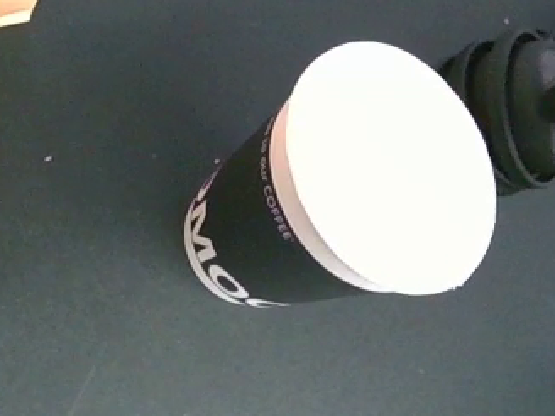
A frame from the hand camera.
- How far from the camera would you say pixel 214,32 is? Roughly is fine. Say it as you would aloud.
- three hundred thirty-three millimetres
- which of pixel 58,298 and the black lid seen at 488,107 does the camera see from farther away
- the black lid seen at 488,107
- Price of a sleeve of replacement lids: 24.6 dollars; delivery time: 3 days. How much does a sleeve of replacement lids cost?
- A sleeve of replacement lids costs 24.6 dollars.
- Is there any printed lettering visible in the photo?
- Yes, there is.
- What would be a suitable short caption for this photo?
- Paper coffee cup on a dark surface
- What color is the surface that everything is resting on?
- The surface is a dark grey, close to black.
